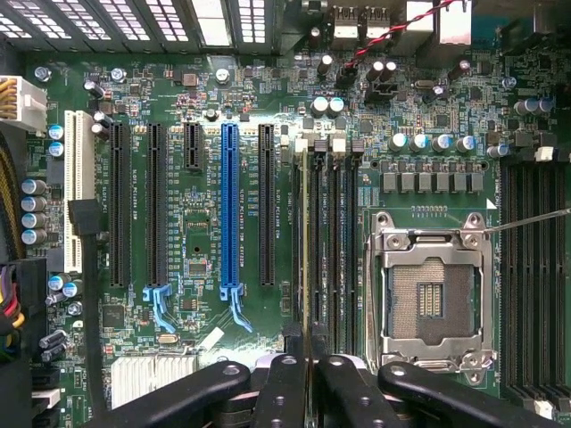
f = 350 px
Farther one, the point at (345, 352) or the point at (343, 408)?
point at (345, 352)

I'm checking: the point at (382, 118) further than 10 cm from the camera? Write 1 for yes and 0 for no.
1

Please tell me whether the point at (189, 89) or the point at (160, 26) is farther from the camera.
point at (189, 89)

